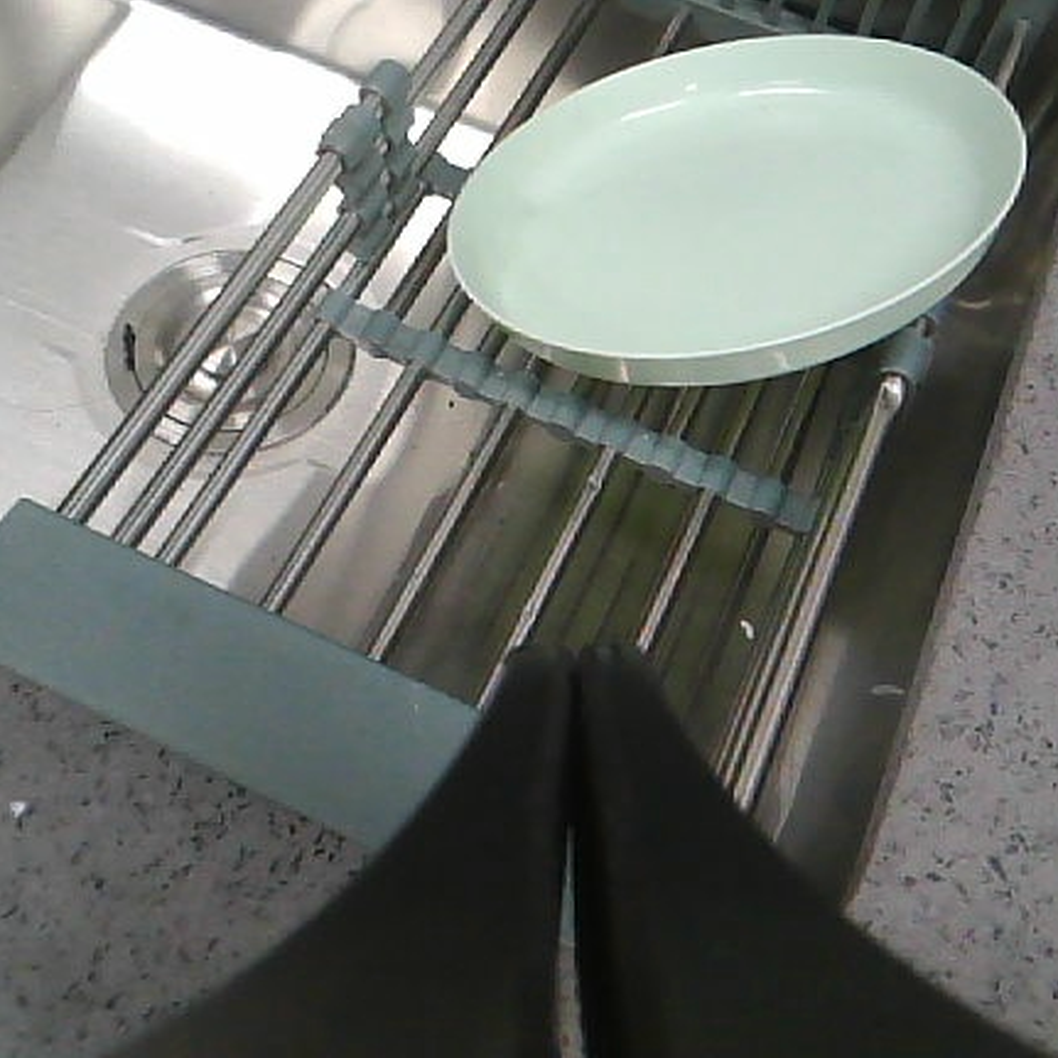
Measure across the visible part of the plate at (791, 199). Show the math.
Real size: about 17.7 cm
Edge pixels: (454, 267), (1025, 153)
Size in the image = sqrt((1025 - 454)^2 + (267 - 153)^2) = 582 px
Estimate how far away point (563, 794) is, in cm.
9.0
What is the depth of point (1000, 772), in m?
0.28
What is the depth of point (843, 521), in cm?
31.8
